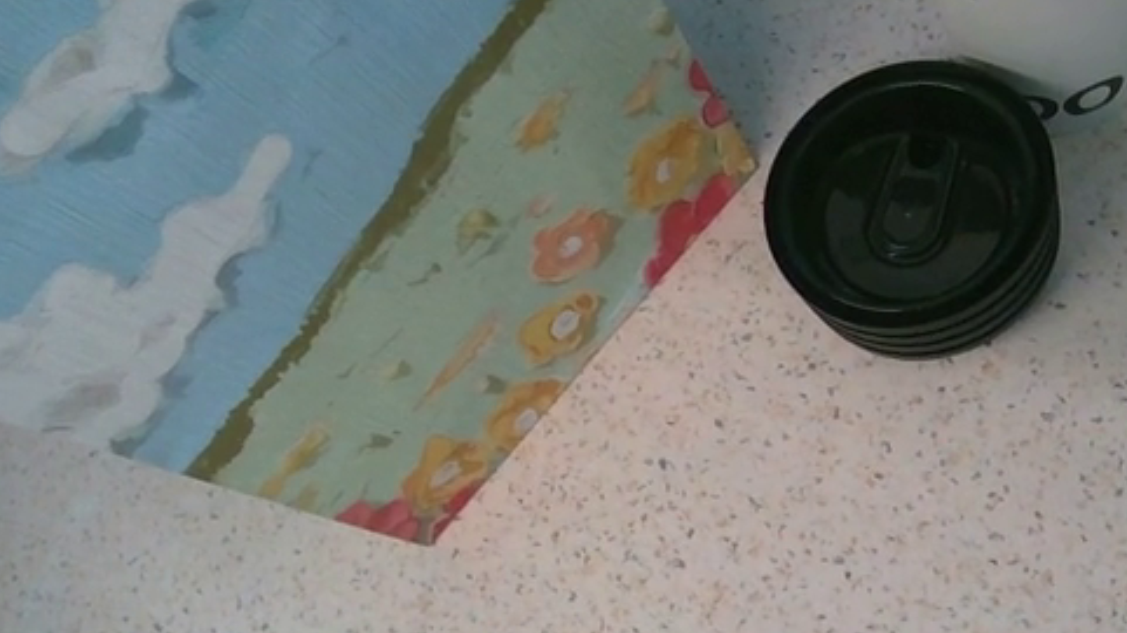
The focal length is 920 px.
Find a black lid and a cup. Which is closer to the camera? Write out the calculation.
Black lid: at (914, 228), depth ~ 29.8 cm
Cup: at (1064, 12), depth ~ 25.8 cm
Depths: 25.8 < 29.8
Answer: cup
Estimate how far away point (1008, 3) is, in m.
0.259
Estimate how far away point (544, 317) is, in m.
0.349
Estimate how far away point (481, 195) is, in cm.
28.9
